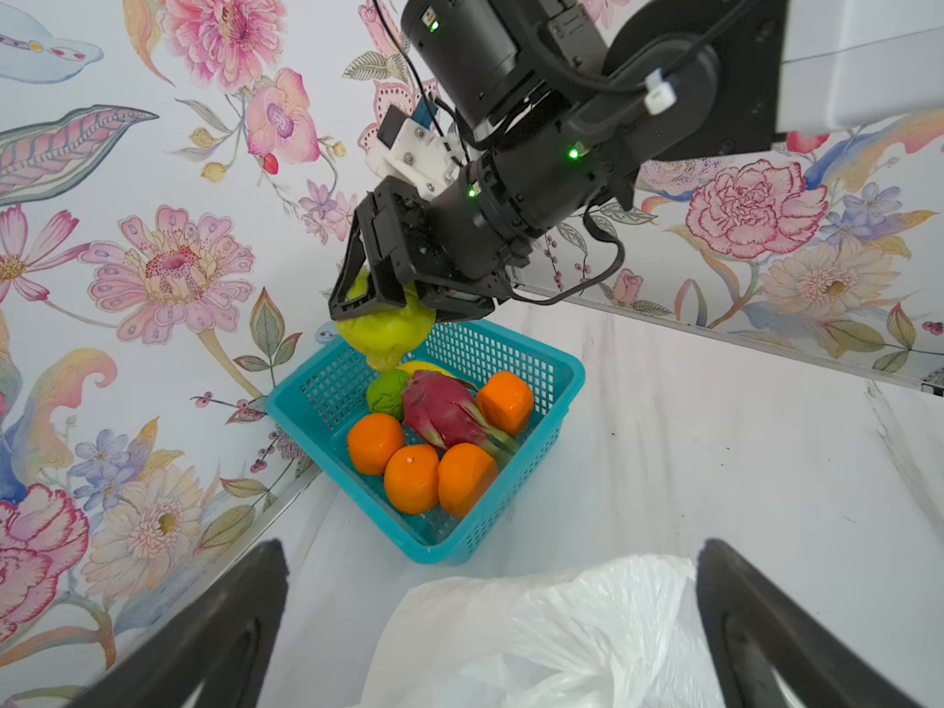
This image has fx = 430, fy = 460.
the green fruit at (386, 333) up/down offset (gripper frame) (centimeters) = 5.0 down
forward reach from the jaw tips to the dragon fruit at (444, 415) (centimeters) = 35.0
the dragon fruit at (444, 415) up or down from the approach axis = down
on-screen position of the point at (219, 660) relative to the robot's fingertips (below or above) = below
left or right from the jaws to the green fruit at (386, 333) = left
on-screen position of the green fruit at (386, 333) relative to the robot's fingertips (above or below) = above
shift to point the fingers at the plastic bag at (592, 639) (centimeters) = 4.3 to the right, then 10.2 down
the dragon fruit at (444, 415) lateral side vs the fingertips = left
